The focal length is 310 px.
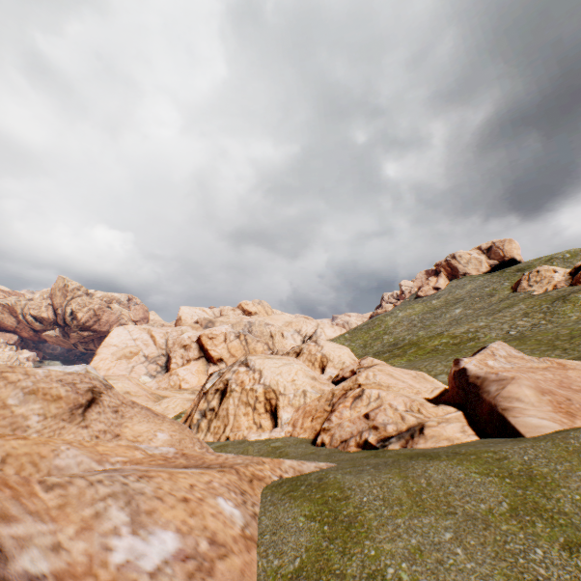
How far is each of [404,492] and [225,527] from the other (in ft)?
9.68

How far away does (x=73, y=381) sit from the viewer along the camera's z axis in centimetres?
1135

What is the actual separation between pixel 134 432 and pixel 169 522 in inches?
338

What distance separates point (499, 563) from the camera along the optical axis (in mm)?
3614

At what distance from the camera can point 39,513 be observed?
3397mm

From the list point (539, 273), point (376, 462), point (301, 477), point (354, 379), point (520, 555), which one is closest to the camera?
point (520, 555)

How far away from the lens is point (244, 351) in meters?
76.2

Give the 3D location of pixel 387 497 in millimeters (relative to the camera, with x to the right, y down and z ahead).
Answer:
(1610, 3464, 5177)

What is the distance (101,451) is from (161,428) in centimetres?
625

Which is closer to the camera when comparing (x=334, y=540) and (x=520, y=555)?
(x=520, y=555)

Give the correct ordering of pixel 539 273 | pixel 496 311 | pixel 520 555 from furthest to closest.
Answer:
pixel 539 273 > pixel 496 311 > pixel 520 555

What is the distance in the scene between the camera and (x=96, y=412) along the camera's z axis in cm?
1091

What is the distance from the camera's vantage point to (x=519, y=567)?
3529mm

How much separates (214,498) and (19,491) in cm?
272

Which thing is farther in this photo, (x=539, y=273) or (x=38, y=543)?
(x=539, y=273)

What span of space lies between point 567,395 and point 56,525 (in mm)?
12815

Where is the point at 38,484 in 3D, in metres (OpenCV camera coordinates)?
(-3.12, 2.42, 3.83)

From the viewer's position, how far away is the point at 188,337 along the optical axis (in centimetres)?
7930

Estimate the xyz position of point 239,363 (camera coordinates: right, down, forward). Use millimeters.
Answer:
(-4187, 6120, 25508)

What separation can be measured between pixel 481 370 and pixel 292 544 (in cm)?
1151

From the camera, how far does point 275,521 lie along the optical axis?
16.7ft

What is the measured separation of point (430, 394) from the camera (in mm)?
18742

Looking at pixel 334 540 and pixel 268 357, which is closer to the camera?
pixel 334 540
